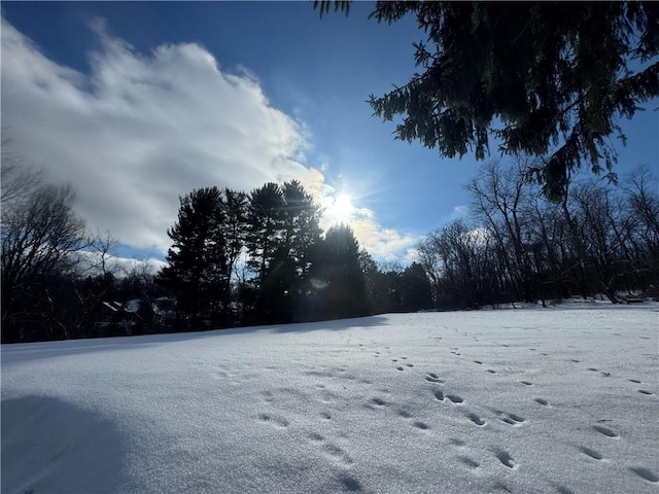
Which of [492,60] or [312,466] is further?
[492,60]

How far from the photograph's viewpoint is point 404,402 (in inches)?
103

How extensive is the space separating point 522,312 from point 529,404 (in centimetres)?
1190

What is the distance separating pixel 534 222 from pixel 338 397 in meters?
30.1

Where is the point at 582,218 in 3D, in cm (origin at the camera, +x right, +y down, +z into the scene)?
(2356, -264, 2614)

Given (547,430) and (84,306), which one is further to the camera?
(84,306)

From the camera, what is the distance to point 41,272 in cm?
1686

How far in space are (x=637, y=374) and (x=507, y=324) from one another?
4712 millimetres

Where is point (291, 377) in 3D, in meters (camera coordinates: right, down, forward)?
(-0.44, 1.52, 3.27)

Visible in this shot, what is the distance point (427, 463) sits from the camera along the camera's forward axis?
5.86ft

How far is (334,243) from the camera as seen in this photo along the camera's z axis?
21.5m

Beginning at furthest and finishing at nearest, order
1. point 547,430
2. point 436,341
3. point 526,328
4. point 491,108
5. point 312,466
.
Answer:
1. point 526,328
2. point 436,341
3. point 491,108
4. point 547,430
5. point 312,466

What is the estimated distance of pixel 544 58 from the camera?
3.15 metres

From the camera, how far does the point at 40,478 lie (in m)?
1.92

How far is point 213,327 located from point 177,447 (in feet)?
67.9

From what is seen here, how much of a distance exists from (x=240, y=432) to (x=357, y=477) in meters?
0.95

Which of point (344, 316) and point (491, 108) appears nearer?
point (491, 108)

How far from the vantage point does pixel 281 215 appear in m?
24.6

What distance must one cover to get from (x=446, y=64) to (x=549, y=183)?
2308mm

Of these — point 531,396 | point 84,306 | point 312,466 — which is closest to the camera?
point 312,466

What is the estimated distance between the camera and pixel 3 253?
51.8ft

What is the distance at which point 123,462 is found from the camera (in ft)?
6.10

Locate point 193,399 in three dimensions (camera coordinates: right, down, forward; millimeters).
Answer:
(-1313, 1472, 2699)
